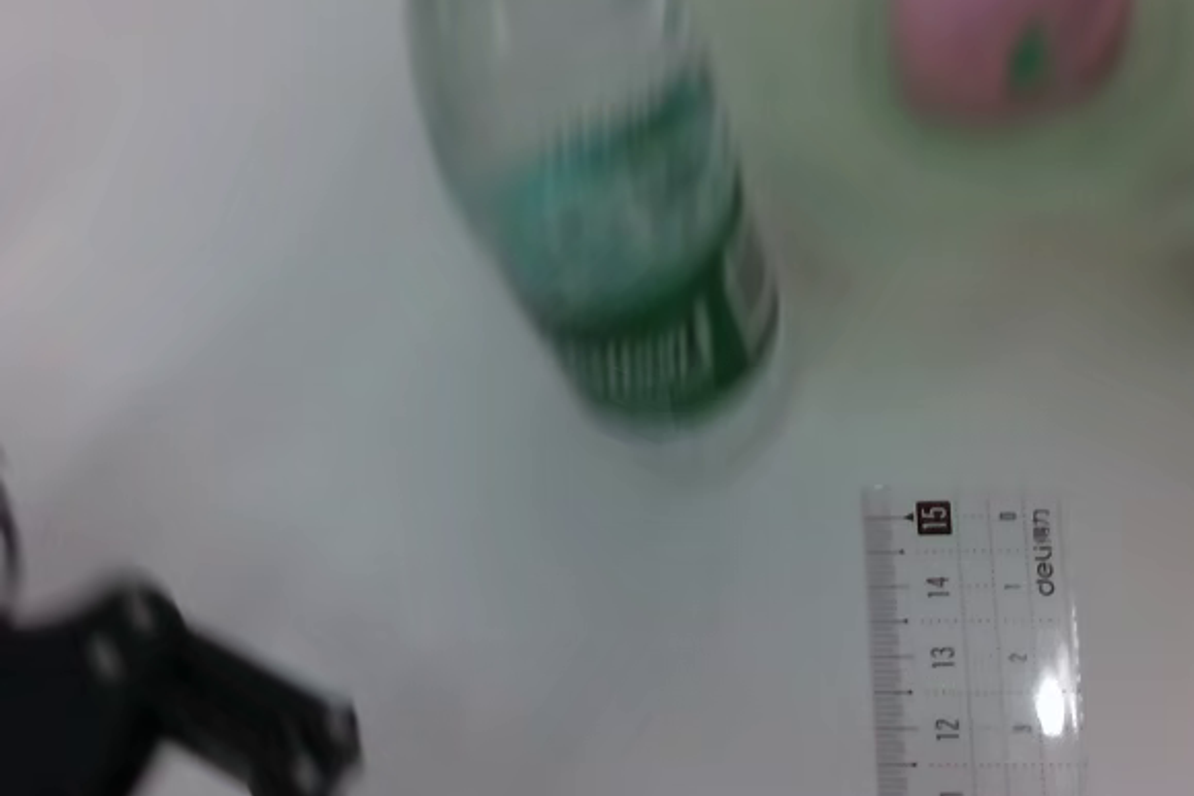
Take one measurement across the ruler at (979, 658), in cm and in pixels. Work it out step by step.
Actual size ≈ 4.5 cm
Edges: (870, 664), (1076, 653)
Size in pixels = √((1076 - 870)² + (664 - 653)²) = 206 px
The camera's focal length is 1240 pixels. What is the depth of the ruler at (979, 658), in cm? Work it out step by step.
Depth = focal length × actual size / size in pixels = 1240 × 4.5 / 206 = 27.1 cm
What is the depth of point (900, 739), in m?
0.28
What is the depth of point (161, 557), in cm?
35.4
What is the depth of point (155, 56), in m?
0.45
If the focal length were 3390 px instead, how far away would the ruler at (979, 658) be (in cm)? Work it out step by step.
Depth = focal length × actual size / size in pixels = 3390 × 4.5 / 206 = 74.1 cm
